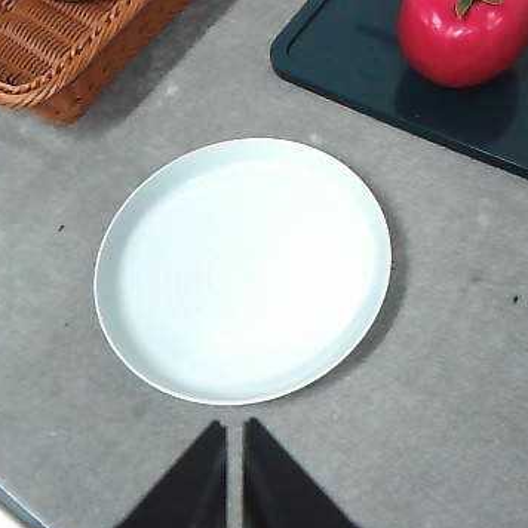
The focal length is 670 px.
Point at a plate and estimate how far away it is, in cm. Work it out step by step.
Location: (243, 267)
Endpoints: (95, 271), (389, 271)
Apparent size = 389 - 95 = 294 px
Physical size ≈ 18.4 cm
Distance = focal length * physical size / apparent size = 670 * 18.4 / 294 = 41.9 cm
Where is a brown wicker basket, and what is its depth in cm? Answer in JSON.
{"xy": [36, 52], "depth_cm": 55.1}
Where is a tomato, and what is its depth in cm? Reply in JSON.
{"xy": [467, 15], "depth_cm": 39.7}
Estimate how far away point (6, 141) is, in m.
0.522
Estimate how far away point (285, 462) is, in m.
0.103
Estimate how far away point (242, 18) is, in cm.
53.0
